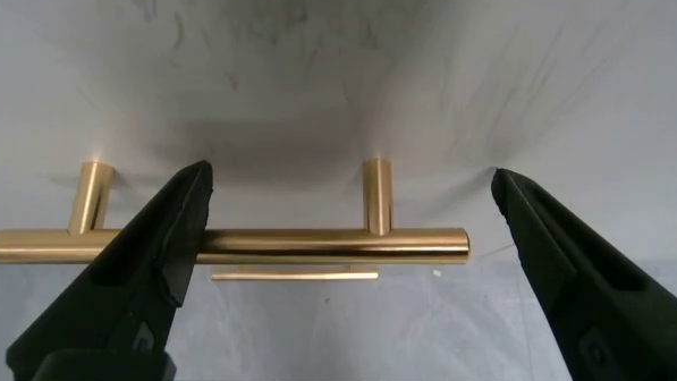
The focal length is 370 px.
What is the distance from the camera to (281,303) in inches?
20.96

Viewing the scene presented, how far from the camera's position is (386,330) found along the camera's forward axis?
1.710ft

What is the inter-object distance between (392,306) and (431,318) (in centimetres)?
5.6

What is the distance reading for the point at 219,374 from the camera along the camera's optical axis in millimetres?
494

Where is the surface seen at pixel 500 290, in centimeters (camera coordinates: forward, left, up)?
(53.7, -23.4, -14.5)

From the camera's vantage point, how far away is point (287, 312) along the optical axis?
0.53m

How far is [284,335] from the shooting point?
0.52m

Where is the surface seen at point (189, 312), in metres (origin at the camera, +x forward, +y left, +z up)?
(0.526, 0.214, -0.176)

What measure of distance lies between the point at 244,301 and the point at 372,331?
0.19 meters

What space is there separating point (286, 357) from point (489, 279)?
0.31 meters

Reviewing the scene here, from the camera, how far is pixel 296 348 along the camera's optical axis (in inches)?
20.27

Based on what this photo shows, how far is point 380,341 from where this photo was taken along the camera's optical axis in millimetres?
517

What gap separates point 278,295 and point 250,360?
94 mm

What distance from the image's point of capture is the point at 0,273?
542 millimetres

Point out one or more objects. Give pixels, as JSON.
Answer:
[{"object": "handle bar", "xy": [273, 245]}]
